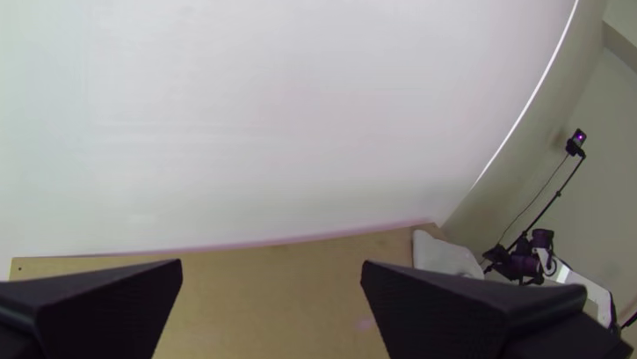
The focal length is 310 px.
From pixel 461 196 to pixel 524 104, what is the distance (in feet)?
1.476

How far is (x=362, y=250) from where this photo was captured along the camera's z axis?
782 mm

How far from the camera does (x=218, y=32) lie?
0.332m

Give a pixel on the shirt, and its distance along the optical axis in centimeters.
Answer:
[445, 255], 85.7 centimeters

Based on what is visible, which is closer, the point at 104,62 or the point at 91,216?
the point at 104,62

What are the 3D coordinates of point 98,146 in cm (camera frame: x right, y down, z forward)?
(-30.1, -5.0, 34.0)

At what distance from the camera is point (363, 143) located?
615 mm

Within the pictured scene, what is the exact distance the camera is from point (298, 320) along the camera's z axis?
551 mm

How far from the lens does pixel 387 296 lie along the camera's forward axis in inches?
3.55

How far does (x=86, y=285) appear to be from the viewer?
0.160ft

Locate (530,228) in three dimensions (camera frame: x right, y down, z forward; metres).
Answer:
(1.237, 0.260, 1.421)

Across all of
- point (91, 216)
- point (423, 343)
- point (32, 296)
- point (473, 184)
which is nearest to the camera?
point (32, 296)

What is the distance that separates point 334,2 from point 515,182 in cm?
151.1

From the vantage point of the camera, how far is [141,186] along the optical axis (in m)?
0.423

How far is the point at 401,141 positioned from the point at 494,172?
0.712 metres

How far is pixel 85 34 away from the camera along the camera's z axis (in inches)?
9.50

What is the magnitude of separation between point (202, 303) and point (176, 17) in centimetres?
47.2

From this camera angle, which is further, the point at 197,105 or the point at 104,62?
the point at 197,105
